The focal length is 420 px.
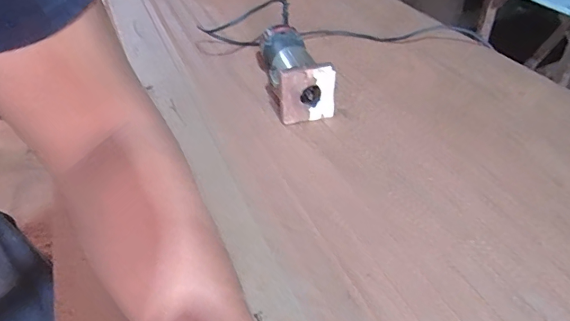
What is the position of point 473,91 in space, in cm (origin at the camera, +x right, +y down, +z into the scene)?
(31.1, -11.3, 68.5)

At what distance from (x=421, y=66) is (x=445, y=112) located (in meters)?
0.143

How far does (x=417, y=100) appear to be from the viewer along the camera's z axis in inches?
27.03

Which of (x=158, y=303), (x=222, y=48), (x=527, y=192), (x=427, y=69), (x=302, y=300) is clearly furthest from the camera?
(x=222, y=48)

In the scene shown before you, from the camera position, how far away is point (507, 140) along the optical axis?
23.63 inches

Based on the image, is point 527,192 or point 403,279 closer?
point 403,279

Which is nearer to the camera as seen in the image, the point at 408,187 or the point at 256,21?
the point at 408,187

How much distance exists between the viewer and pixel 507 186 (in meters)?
0.519

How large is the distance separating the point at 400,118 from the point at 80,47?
498 millimetres

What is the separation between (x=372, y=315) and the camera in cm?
40.0

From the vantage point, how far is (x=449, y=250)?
1.490ft

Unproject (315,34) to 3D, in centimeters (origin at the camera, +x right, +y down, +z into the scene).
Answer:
(6.5, -27.0, 89.1)

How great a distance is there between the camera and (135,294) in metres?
0.282

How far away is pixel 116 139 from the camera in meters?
0.277

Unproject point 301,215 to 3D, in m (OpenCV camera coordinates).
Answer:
(0.020, 0.067, 0.503)

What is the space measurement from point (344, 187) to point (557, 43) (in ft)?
5.225

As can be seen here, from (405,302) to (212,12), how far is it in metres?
0.829

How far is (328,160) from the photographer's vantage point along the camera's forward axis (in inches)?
22.77

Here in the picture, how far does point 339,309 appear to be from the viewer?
15.98 inches

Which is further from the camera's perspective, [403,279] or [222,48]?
[222,48]

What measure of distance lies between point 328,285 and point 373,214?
0.383ft

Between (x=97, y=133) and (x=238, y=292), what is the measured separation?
0.482 feet

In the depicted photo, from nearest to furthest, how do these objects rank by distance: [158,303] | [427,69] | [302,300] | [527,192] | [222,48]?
1. [158,303]
2. [302,300]
3. [527,192]
4. [427,69]
5. [222,48]
